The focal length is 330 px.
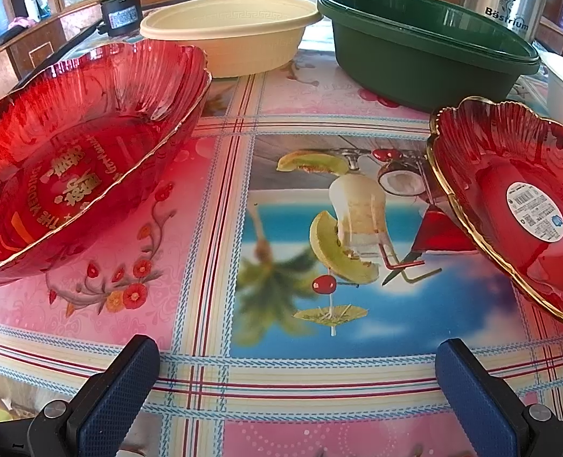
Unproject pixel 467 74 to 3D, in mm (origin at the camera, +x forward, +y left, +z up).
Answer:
(155, -105, 91)

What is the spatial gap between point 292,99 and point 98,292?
0.165 m

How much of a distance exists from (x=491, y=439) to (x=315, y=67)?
0.858ft

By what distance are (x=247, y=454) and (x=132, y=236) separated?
0.348ft

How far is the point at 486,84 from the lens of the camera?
0.524ft

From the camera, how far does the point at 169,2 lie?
43.8 cm

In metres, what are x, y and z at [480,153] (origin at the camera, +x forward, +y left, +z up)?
(0.165, -0.114, 0.045)

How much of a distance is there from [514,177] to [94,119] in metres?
0.280

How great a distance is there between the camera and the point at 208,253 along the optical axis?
137mm

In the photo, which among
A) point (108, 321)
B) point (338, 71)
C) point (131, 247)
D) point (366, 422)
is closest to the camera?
point (366, 422)

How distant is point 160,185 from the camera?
0.537 feet

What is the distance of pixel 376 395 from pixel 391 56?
0.176 m

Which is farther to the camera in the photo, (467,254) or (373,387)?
(467,254)

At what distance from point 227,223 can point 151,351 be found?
66mm

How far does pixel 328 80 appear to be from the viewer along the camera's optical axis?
229 mm

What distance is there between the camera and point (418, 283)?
12.5 cm

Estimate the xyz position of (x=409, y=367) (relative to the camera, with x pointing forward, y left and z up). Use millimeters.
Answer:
(104, -45, -49)

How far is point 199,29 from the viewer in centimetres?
17.5

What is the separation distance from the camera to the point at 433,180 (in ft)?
0.529

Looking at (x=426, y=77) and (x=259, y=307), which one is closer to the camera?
(x=259, y=307)

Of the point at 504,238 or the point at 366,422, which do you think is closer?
the point at 366,422

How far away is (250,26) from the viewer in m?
0.176

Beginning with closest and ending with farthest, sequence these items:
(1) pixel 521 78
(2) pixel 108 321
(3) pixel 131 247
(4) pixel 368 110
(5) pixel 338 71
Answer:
1. (2) pixel 108 321
2. (3) pixel 131 247
3. (4) pixel 368 110
4. (5) pixel 338 71
5. (1) pixel 521 78
